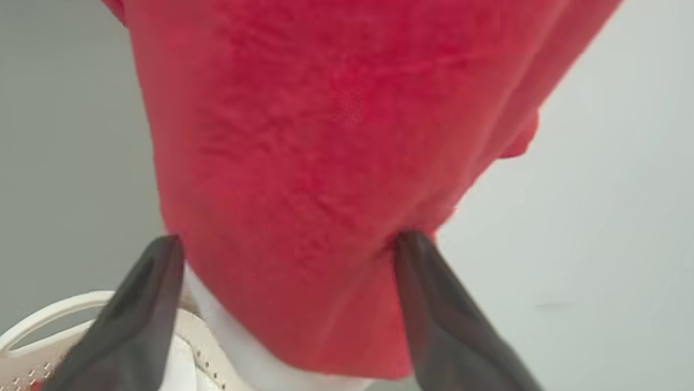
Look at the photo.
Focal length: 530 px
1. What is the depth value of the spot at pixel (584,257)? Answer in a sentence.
The camera sees the spot at pixel (584,257) at a depth of 56.1 cm.
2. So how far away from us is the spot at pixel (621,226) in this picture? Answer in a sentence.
The distance from the camera to the spot at pixel (621,226) is 53.3 cm.
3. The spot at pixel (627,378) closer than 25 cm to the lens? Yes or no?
No
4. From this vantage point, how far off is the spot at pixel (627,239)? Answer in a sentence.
Looking through the camera, the spot at pixel (627,239) is about 53.1 cm away.
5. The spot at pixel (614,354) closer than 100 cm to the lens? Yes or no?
Yes
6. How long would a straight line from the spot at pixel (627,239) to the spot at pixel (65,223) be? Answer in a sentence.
A string stretched from the spot at pixel (627,239) to the spot at pixel (65,223) would measure 53.9 cm.
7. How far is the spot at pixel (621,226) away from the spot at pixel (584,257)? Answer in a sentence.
The straight-line distance between the spot at pixel (621,226) and the spot at pixel (584,257) is 4.7 cm.
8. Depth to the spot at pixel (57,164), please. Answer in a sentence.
The picture puts the spot at pixel (57,164) at a depth of 54.1 cm.
